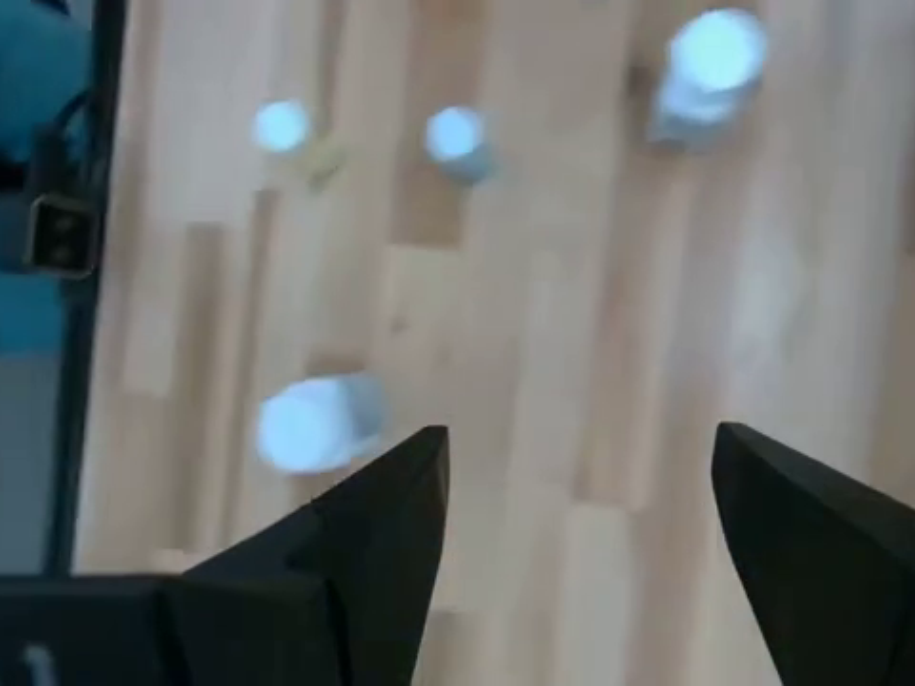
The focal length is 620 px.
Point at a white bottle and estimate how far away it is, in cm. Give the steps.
Position in the image: (719, 46)
Edges: (668, 68), (751, 89)
Size in pixels = √((751 − 668)² + (89 − 68)²) = 86 px
Physical size ≈ 4.2 cm
Distance from the camera = focal length × physical size ÷ size in pixels = 620 × 4.2 ÷ 86 = 30.3 cm
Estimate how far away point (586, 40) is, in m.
0.379
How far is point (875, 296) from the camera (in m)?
0.372
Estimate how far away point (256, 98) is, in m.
0.391
